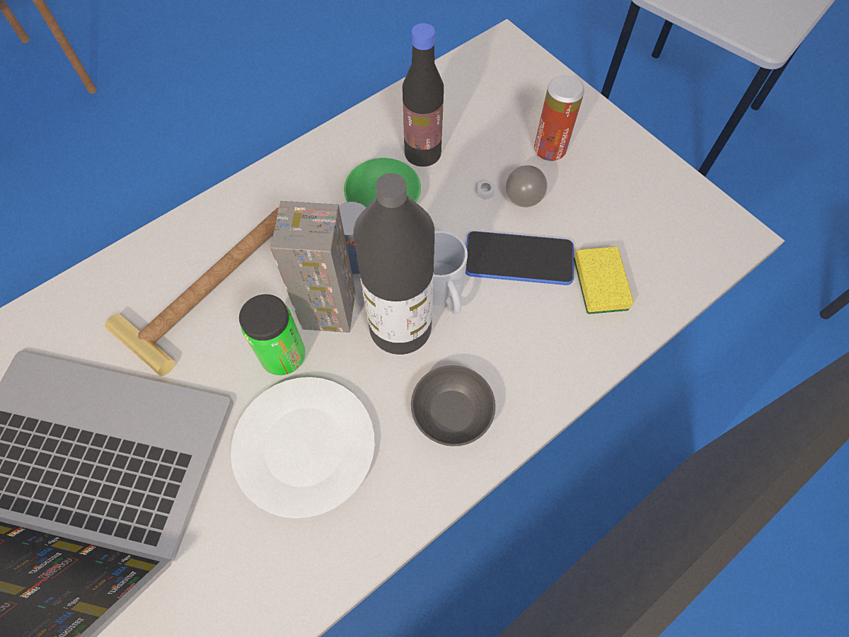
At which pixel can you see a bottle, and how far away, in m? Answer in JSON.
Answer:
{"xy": [396, 267], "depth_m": 0.659}

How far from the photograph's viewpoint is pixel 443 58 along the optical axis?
3.681 ft

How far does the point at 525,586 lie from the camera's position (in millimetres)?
1442

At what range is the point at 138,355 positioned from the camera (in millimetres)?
843

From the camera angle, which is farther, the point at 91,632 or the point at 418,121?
the point at 418,121

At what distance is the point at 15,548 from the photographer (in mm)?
700

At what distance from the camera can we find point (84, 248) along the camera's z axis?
72.56 inches

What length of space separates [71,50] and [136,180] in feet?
1.516

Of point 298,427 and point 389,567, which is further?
point 298,427

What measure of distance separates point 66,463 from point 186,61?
5.918 ft

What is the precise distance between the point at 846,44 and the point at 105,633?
2749 mm

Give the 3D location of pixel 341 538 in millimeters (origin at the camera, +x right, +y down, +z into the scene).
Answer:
(-100, 265, 758)

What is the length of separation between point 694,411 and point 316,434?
117.5 cm

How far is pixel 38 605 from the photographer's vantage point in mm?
616

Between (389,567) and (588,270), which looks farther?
(588,270)

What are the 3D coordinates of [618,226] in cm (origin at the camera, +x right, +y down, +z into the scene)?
(29.7, -14.0, 96.2)

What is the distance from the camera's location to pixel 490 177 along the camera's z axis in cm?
100.4

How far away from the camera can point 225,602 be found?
0.726m
